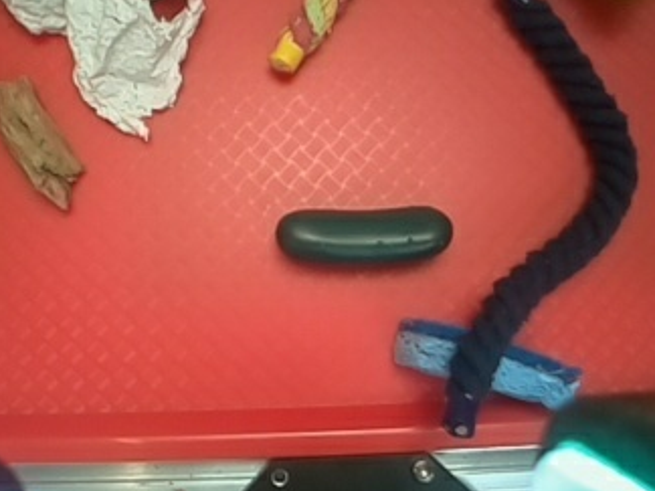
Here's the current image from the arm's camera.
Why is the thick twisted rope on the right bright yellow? The thick twisted rope on the right is actually dark navy blue, not bright yellow.
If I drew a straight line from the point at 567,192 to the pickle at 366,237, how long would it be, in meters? ~0.100m
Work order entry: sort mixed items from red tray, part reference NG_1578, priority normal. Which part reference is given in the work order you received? NG_1578
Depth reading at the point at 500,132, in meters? ~0.313m
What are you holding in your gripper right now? Nothing that I can see
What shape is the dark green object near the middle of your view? It is an elongated, slightly curved cylinder with rounded ends.
